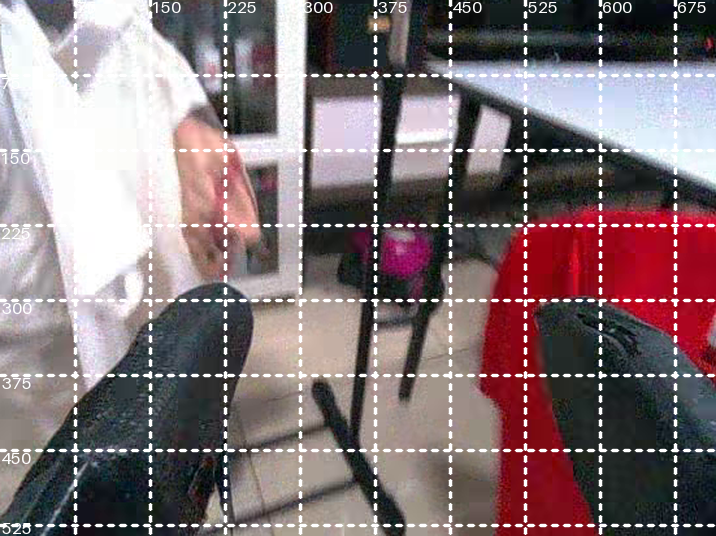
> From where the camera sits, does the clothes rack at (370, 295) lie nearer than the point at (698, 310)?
nope
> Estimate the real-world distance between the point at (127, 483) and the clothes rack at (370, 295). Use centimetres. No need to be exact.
about 77 cm
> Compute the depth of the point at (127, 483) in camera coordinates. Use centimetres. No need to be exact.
about 6 cm
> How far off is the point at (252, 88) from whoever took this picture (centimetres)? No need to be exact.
about 113 cm
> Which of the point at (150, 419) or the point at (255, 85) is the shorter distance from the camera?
the point at (150, 419)
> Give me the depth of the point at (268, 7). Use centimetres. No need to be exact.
about 106 cm
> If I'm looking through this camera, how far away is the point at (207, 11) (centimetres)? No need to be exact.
about 102 cm
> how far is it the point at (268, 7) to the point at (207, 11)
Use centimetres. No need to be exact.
about 12 cm
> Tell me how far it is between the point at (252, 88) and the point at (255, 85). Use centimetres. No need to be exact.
about 1 cm
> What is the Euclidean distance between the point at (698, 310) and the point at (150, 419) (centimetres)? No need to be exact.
about 32 cm
